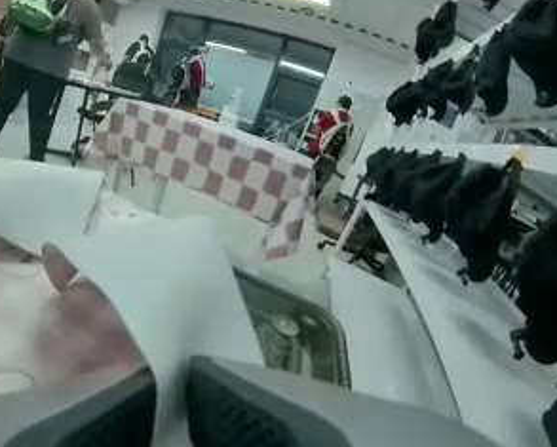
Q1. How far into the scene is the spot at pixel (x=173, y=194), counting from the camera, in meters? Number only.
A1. 2.252

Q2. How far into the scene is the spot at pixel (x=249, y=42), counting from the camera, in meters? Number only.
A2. 4.383

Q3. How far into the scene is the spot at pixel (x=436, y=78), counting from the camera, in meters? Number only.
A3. 1.085

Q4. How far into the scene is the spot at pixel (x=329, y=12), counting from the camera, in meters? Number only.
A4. 3.771

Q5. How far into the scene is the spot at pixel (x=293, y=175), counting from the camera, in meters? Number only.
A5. 0.943

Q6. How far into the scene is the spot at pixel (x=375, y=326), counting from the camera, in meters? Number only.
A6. 1.439

